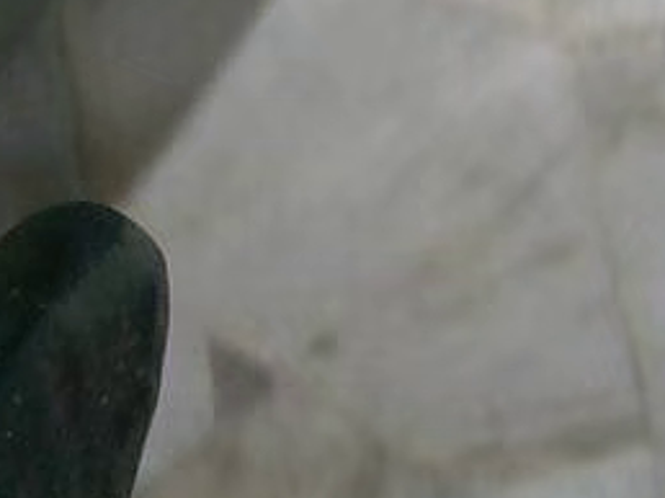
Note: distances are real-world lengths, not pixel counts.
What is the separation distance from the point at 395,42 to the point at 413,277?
0.144 metres

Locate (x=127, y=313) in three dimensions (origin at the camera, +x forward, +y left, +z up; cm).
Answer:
(9.1, 1.7, -0.5)

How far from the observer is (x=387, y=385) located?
0.663 meters

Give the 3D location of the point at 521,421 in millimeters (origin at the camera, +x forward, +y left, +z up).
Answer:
(643, -116, -106)

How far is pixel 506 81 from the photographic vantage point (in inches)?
24.13

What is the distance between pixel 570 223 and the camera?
61.6cm

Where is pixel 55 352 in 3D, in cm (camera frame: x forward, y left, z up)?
(7.8, 2.0, -0.7)

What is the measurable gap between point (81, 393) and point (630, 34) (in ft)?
1.832

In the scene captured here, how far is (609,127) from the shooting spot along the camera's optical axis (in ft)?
1.971

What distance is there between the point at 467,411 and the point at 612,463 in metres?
0.092

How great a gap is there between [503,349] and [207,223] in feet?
0.666

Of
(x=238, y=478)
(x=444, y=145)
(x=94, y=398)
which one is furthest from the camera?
(x=238, y=478)

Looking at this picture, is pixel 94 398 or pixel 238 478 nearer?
pixel 94 398

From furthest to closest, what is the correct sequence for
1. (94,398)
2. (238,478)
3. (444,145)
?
(238,478)
(444,145)
(94,398)

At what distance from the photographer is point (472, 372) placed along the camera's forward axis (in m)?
0.646

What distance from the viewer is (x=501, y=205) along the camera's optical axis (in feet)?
2.053

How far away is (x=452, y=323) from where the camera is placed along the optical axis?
0.645 meters

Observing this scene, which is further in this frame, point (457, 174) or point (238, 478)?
point (238, 478)

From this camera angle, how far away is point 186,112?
67.2cm

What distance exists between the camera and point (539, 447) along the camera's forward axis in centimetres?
64.2

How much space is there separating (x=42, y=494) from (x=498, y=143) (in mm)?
565

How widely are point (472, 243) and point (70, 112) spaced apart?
275mm
